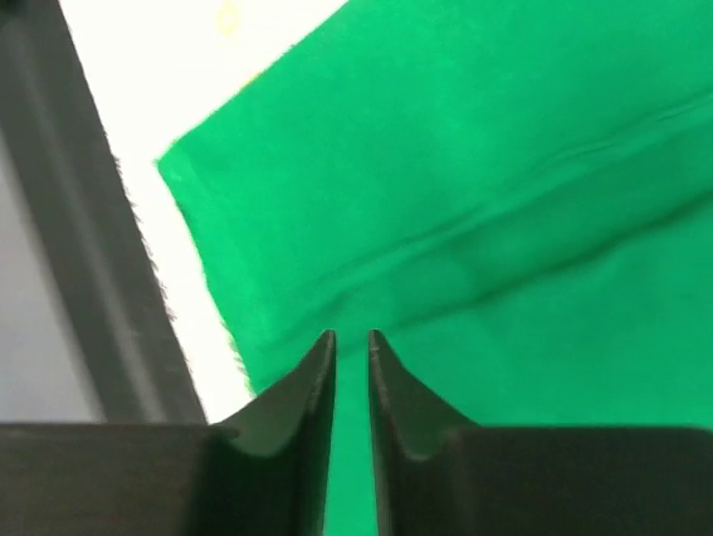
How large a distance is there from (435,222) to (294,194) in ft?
0.240

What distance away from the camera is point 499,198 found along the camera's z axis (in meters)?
0.194

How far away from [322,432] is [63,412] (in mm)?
382

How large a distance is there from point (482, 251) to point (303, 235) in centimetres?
8.8

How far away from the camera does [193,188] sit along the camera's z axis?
27.6 centimetres

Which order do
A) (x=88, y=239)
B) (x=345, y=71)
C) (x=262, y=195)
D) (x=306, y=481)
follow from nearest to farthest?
(x=306, y=481) → (x=345, y=71) → (x=262, y=195) → (x=88, y=239)

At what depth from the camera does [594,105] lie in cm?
17.2

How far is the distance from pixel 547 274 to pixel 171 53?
0.224 m

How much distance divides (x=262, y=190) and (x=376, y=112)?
0.074 metres

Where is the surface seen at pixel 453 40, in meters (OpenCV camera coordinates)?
(0.037, -0.088, 0.192)

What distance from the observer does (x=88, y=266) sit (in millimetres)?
340

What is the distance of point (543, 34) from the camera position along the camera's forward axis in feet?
0.576

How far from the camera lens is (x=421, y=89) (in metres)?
0.201

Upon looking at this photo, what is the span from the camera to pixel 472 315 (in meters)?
0.207

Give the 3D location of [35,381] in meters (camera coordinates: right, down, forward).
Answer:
(-0.268, 0.095, 0.406)

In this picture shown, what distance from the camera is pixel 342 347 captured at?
24.2 cm

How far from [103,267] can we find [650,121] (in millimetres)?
320

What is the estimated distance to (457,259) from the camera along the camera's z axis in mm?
206

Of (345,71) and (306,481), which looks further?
(345,71)

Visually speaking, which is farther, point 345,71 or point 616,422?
point 345,71

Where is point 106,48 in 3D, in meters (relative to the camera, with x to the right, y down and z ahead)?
(-0.148, -0.130, 0.292)

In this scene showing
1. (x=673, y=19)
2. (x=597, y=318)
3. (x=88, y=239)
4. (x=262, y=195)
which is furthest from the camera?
(x=88, y=239)

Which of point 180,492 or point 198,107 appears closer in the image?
point 180,492
